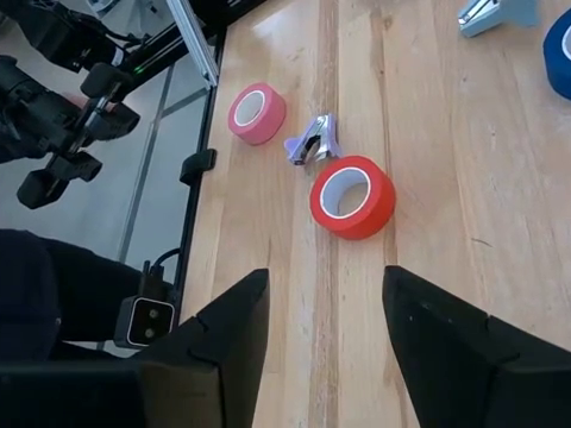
1. Turn the picture a quarter turn clockwise: would the pink roll at [257, 113] be below or above the red roll at [352, 196]?
(1) above
(2) below
1
2. If a robot asked for the rightmost of the pink roll at [257, 113] and the red roll at [352, 196] picked the pink roll at [257, 113], did it make a mistake?
(1) yes
(2) no
1
